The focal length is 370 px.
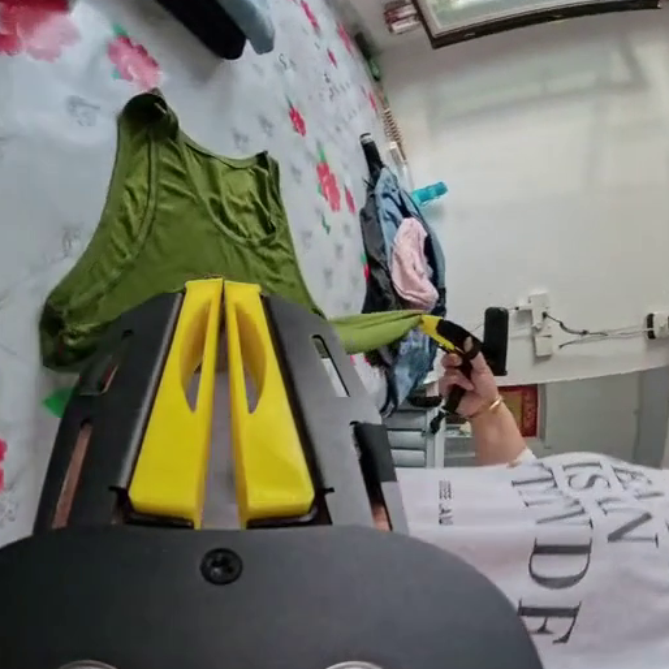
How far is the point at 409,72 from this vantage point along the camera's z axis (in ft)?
6.147

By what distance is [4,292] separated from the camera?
0.622 ft

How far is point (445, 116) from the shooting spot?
1.849 m

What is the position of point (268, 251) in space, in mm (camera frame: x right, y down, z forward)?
(-95, -122, 526)

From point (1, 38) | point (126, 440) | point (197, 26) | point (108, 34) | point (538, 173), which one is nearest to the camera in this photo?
point (126, 440)

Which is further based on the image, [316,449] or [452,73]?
[452,73]

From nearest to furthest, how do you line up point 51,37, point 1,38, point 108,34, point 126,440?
1. point 126,440
2. point 1,38
3. point 51,37
4. point 108,34

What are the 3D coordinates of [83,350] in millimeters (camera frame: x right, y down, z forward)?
(-193, 18, 241)

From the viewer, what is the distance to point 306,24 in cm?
92.7

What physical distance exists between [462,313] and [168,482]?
78.74 inches

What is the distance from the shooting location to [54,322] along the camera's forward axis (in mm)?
224

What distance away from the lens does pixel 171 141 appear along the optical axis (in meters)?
0.341

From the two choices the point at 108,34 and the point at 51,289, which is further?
the point at 108,34

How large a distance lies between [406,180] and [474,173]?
37.7cm

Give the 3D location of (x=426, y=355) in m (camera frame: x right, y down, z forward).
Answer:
(0.311, 0.074, 1.249)

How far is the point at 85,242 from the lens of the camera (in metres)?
0.255

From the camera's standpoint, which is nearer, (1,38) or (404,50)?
(1,38)

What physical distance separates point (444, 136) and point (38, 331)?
7.108 ft

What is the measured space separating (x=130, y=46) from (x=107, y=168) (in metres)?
0.185

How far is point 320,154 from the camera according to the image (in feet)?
2.696

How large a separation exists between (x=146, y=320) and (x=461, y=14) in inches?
88.80

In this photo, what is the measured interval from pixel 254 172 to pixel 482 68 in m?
1.988

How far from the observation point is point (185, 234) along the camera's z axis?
36.8 cm
